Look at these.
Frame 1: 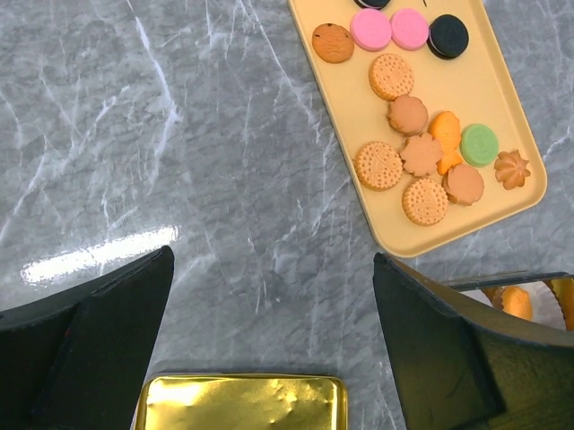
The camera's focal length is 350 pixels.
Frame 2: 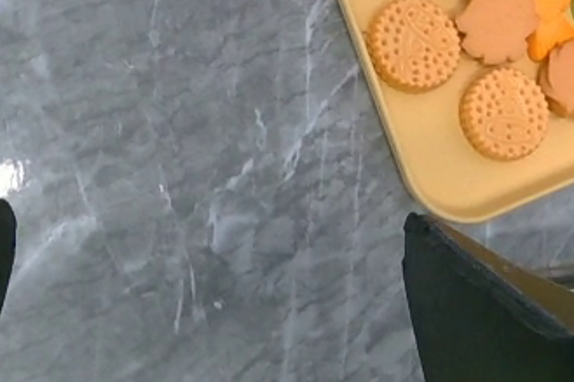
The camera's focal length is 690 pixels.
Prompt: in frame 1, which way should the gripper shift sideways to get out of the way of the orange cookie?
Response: left

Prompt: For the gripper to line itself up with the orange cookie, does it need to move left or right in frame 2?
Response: right

